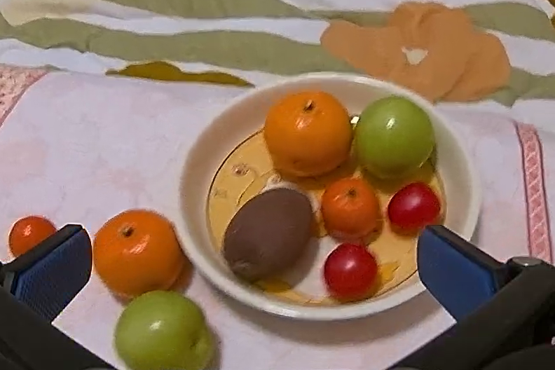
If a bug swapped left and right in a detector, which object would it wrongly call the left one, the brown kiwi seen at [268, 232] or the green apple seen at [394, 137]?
The green apple.

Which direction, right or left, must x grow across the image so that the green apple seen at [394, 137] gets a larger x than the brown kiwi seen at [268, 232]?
Right.

